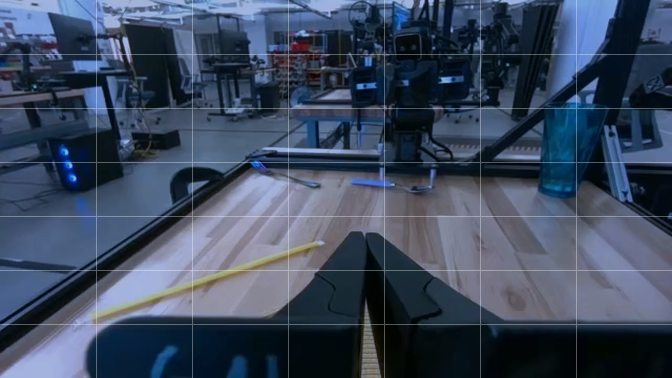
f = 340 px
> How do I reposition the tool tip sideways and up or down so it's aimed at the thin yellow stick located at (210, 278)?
Move the gripper 18.1 cm to the left and 20.5 cm down.
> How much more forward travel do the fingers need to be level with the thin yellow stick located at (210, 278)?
28.6 cm from the fingertips.
